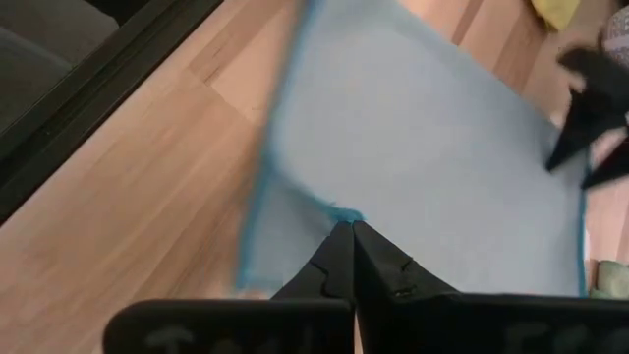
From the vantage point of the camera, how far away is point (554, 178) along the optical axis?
32.5cm

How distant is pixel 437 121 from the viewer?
24.2 cm

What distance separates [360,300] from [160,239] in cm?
10.2

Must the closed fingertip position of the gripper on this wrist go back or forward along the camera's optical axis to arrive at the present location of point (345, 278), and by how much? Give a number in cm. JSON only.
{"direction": "back", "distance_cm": 4.2}

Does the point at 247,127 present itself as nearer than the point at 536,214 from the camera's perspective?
Yes

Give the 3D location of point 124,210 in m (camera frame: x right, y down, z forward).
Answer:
(-0.084, 0.014, 0.139)

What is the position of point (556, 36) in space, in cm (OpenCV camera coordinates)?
(26.2, -15.4, 34.4)

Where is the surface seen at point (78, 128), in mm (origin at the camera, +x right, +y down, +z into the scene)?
(-99, -21, 132)

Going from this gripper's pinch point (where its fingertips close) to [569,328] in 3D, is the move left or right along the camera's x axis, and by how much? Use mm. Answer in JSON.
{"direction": "right", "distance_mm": 18}

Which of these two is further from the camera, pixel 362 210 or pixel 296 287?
pixel 362 210

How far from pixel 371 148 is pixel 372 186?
24mm

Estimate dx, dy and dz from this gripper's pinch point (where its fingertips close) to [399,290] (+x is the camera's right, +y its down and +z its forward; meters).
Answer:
(0.006, 0.003, -0.047)

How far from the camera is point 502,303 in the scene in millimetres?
35

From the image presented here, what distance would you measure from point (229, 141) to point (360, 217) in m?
0.09

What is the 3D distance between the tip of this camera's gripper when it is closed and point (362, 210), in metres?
0.10

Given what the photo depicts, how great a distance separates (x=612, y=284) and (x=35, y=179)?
501 mm

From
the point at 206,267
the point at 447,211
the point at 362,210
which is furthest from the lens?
the point at 447,211

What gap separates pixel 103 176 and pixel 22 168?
27 millimetres

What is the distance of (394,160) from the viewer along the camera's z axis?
0.715ft

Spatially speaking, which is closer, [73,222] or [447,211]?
[73,222]

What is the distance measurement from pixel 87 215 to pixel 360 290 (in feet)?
0.39

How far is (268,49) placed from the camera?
0.578ft

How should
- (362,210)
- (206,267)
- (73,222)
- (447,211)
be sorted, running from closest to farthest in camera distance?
1. (73,222)
2. (206,267)
3. (362,210)
4. (447,211)

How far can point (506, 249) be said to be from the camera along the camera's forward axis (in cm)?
27.7

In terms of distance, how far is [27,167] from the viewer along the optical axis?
0.12m

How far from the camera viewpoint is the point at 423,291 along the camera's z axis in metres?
0.06

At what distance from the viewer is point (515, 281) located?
28.1 cm
